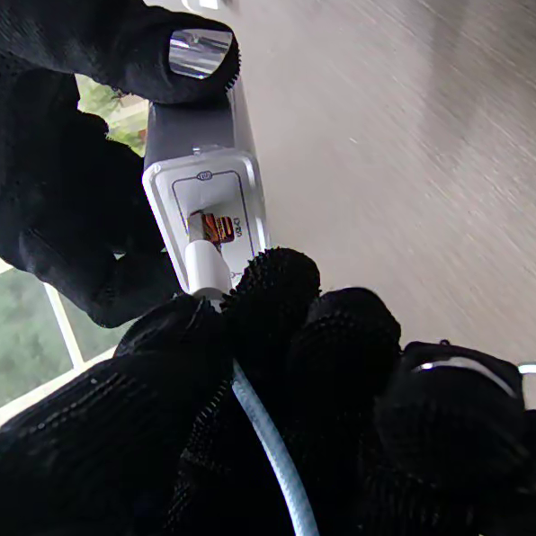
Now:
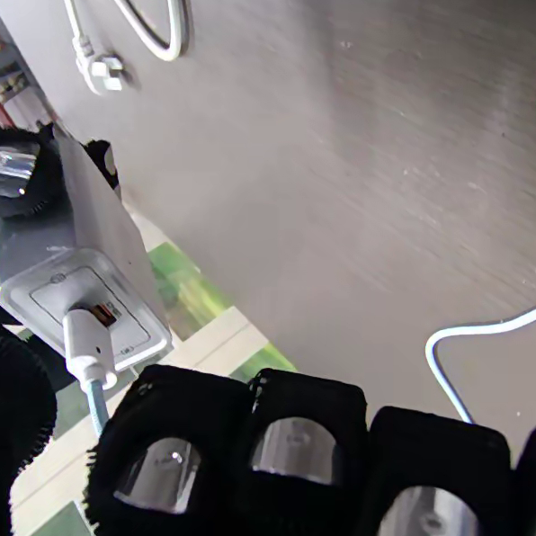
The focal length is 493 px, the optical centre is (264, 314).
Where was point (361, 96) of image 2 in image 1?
[532, 89]
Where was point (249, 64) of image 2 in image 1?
[386, 14]
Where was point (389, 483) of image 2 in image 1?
on the gripper
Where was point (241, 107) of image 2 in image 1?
[358, 61]
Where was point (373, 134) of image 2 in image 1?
[530, 136]
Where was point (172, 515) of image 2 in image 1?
moved
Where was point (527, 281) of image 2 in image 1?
out of view
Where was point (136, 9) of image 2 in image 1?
out of view
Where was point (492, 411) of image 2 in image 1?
out of view
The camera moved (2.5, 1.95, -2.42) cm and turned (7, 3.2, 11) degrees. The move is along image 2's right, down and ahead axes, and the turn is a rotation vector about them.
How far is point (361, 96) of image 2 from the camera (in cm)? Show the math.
In image 1: (532, 89)
Lens distortion: small
Without the rotation = (532, 89) rotated by (-7, -3.2, -11) degrees = (447, 122)
Shift in x = 447 - 361 = 86 px
Pixels from centre = 447 - 264 = 183 px
Depth = (focal length * move right - pixels from centre * move ahead) / shift = (493 * 2.5 - 183 * (-2.42)) / 86 = (1232.5 - (-442.86)) / 86 = 1675.36 / 86 = 19.5 cm
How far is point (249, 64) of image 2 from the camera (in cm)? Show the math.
In image 1: (386, 14)
Lens distortion: small
Without the rotation = (386, 14) rotated by (-7, -3.2, -11) degrees = (301, 80)
Shift in x = 301 - 249 = 52 px
Pixels from centre = 301 - 264 = 37 px
Depth = (focal length * move right - pixels from centre * move ahead) / shift = (493 * 2.5 - 37 * (-2.42)) / 52 = (1232.5 - (-89.54)) / 52 = 1322.04 / 52 = 25.4 cm
